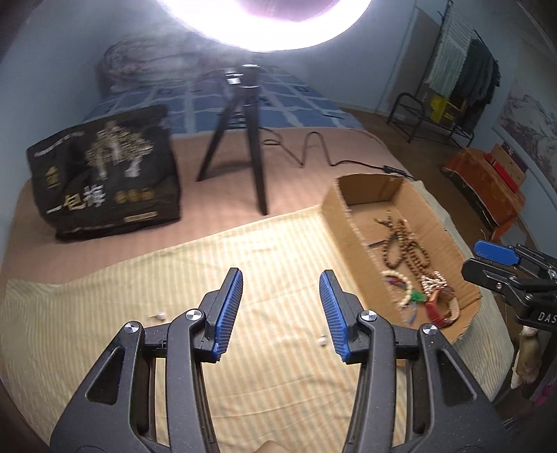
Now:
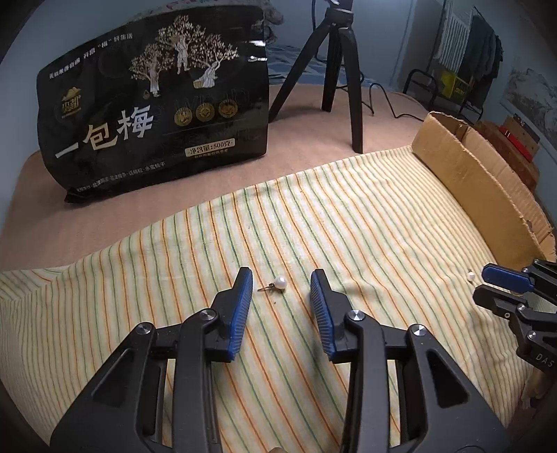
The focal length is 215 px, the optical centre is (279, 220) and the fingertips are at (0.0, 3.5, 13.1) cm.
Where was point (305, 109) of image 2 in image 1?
[236, 165]
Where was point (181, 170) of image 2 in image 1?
[124, 228]
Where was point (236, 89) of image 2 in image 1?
[152, 177]
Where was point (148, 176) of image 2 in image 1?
[105, 230]
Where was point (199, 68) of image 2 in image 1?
[128, 161]
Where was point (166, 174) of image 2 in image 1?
[116, 230]
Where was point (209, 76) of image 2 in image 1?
[135, 168]
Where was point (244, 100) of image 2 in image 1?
[159, 185]
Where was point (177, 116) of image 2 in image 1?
[117, 197]
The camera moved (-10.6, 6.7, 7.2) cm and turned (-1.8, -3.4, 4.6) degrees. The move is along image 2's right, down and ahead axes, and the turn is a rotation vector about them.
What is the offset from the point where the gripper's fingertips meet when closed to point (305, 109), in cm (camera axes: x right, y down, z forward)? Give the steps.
Match in image 1: (236, 165)
Lens distortion: too large to triangulate
Depth by eye: about 30.0 cm
Right of the camera: about 4.0 cm
Down from the camera: about -17.1 cm
From the fingertips = (right, down, depth) - fingertips = (4.0, -17.1, 30.0) - (0.0, 3.5, 13.1) = (4.0, -20.6, 16.9) cm
Would closing now pinch that exact spot? no
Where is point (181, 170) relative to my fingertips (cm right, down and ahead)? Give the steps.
Match in image 1: (124, 228)
Lens distortion: too large to triangulate
Depth by eye: about 18.1 cm
Right of the camera: about -9.1 cm
Down from the camera: about -4.6 cm
From the fingertips = (right, down, depth) - fingertips = (-9.1, -4.6, 18.1) - (0.0, 3.5, 13.1) = (-9.1, -8.1, 5.0) cm
Would closing now pinch that exact spot? no
